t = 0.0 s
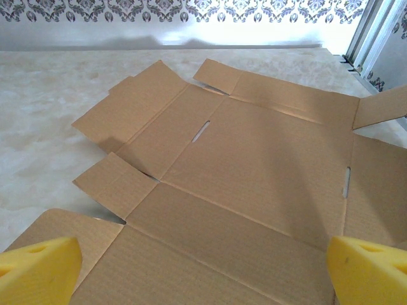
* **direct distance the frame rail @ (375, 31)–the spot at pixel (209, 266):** 45.6 cm.
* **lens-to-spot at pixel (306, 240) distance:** 18.3 cm.
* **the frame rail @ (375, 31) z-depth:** 40.4 cm.
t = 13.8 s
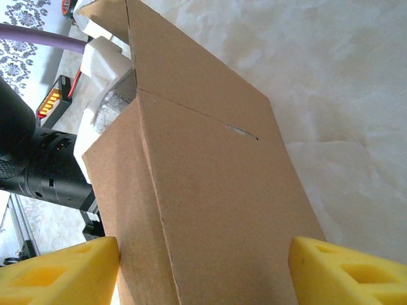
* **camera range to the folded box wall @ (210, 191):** 10.1 cm.
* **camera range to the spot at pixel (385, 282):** 6.2 cm.
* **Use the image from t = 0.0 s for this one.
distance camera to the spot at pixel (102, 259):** 17.1 cm.
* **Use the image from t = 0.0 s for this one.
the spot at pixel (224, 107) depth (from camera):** 29.4 cm.
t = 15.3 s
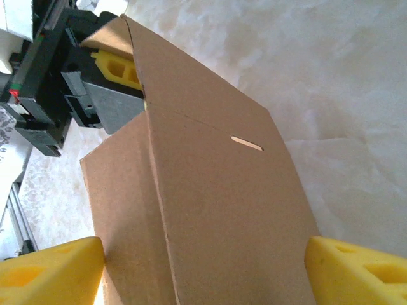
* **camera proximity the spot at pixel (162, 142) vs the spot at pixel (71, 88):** The spot at pixel (162, 142).
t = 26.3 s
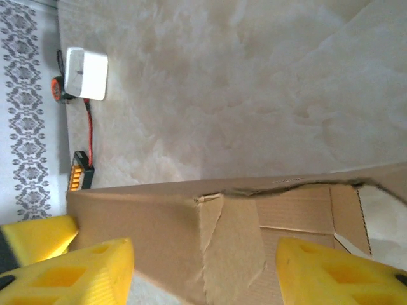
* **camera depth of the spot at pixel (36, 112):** 60.8 cm.
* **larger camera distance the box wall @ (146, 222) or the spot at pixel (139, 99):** The spot at pixel (139, 99).
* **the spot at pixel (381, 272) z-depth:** 6.5 cm.
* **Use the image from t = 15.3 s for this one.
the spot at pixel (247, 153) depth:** 14.4 cm.
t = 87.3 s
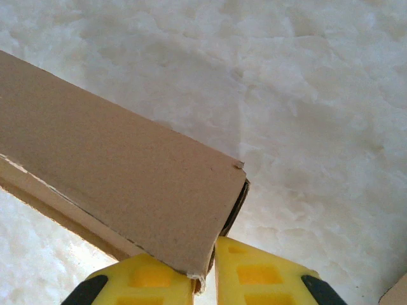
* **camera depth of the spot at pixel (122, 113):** 10.7 cm.
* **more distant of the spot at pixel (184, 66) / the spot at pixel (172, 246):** The spot at pixel (184, 66).
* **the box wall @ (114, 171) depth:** 8.5 cm.
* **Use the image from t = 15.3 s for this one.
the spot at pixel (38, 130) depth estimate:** 14.2 cm.
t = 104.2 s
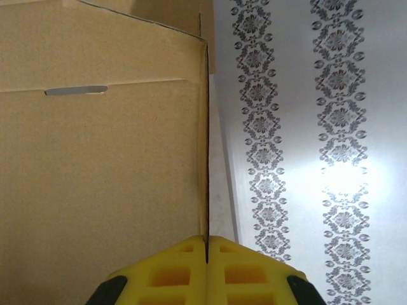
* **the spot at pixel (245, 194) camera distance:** 51.1 cm.
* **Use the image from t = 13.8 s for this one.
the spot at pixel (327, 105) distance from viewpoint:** 19.0 cm.
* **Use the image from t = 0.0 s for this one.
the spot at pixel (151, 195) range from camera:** 20.8 cm.
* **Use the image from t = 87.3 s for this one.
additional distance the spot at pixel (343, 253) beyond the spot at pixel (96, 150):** 13.1 cm.
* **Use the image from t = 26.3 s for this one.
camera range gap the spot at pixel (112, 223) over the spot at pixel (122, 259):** 6.0 cm.
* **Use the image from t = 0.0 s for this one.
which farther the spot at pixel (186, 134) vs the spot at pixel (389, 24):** The spot at pixel (389, 24).
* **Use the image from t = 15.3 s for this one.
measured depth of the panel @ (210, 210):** 9.7 cm.
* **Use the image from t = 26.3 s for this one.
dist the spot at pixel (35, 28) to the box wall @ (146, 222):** 70.5 cm.
